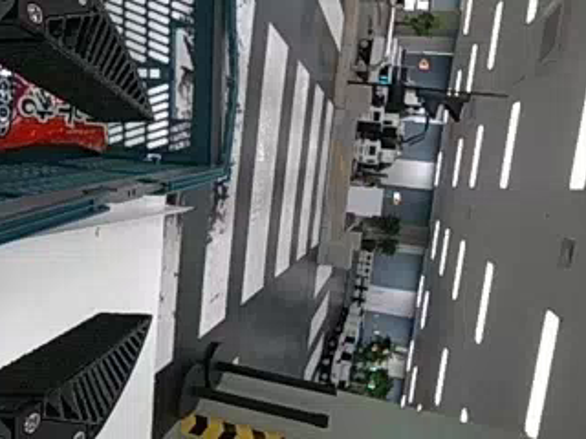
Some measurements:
Q1. What's the z-distance of the point at column 75, row 134 from the camera?
A1. 37 centimetres

Q2. Estimate the distance from the camera to the point at column 506, row 295.
A2. 508 centimetres

Q3. Estimate the camera's range to the point at column 259, row 187.
A3. 329 centimetres

Q4. I wonder if the point at column 502, row 32 is further away from the camera than the point at column 295, row 125.
A4. Yes

Q5. Estimate the distance from the camera to the point at column 504, row 117.
A5. 637 centimetres

Q6. Along the viewing direction, how far away is the point at column 262, row 79?
A6. 305 centimetres

